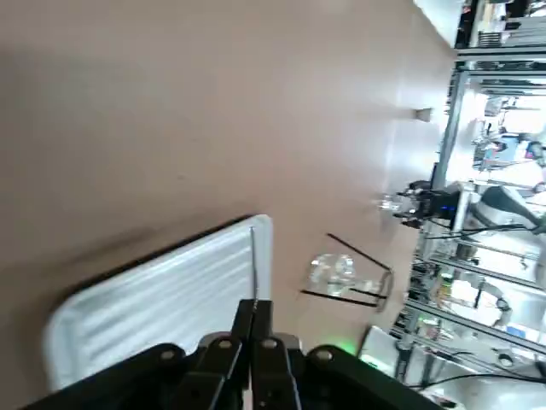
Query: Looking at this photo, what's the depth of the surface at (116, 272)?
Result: about 26.1 cm
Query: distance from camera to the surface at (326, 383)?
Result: about 9.7 cm
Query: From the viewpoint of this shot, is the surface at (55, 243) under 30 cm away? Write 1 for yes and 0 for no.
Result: 1
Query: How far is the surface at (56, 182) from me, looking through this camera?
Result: about 20.9 cm
